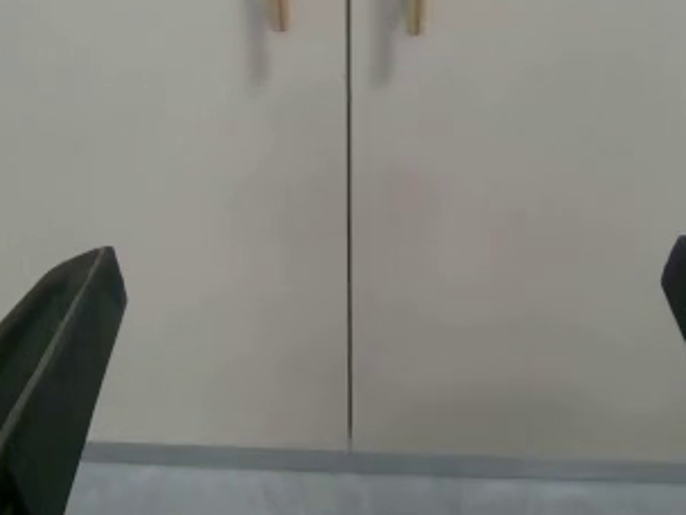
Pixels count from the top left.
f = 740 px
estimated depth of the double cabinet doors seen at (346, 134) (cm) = 49.2
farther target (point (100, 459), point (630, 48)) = point (100, 459)
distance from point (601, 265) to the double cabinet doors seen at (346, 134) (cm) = 21.7
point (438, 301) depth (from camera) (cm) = 58.1
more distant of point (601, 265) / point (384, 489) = point (384, 489)
